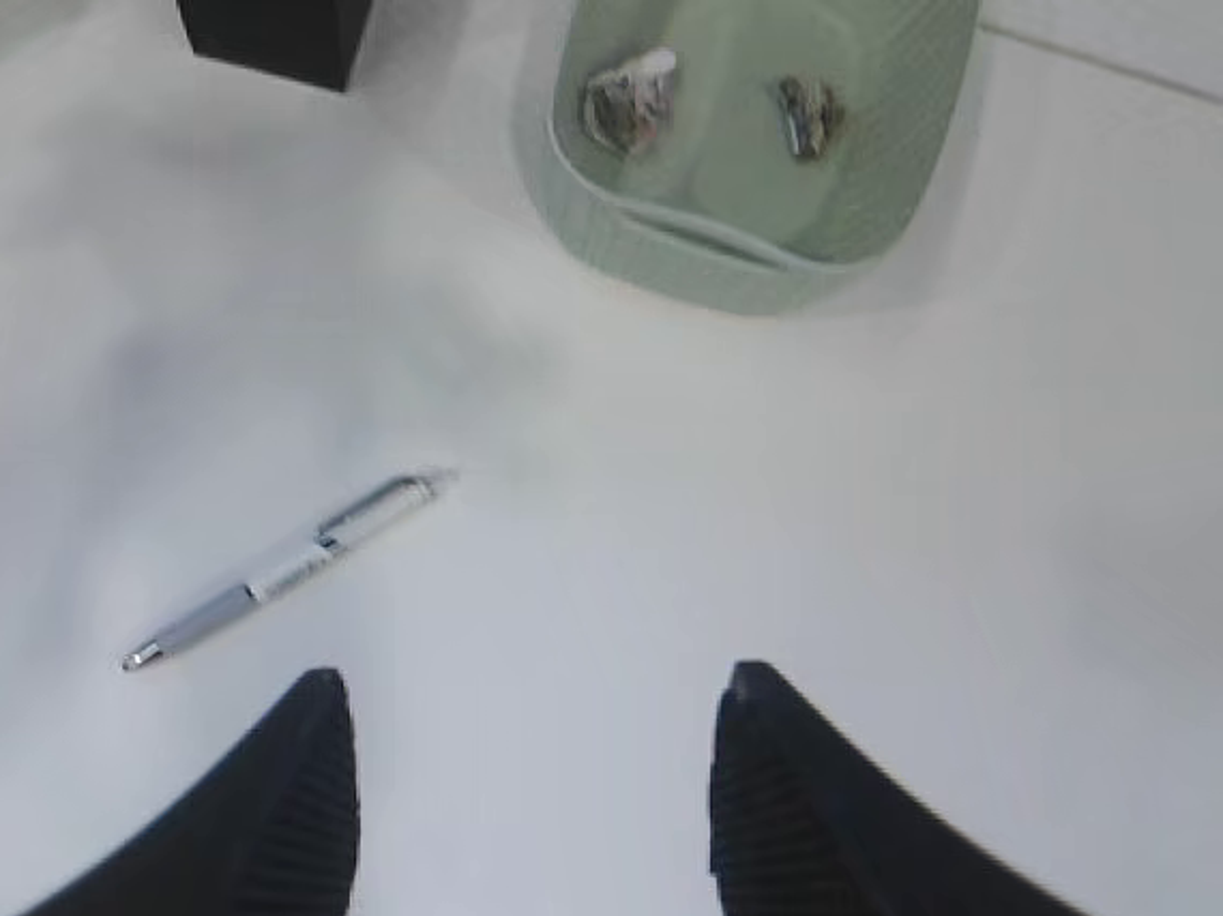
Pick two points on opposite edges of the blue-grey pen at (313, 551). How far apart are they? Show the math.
Physical size: about 14.5 cm
Endpoints: (127, 670), (438, 472)
Size in pixels = sqrt((438 - 127)^2 + (670 - 472)^2) = 369 px
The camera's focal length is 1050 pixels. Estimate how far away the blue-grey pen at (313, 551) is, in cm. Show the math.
Distance = focal length * physical size / size in pixels = 1050 * 14.5 / 369 = 41.3 cm
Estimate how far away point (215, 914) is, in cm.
7.3
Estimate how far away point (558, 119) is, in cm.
43.0
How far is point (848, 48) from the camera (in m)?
0.518
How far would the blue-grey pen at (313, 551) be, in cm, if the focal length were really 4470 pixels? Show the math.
Distance = focal length * physical size / size in pixels = 4470 * 14.5 / 369 = 175.7 cm
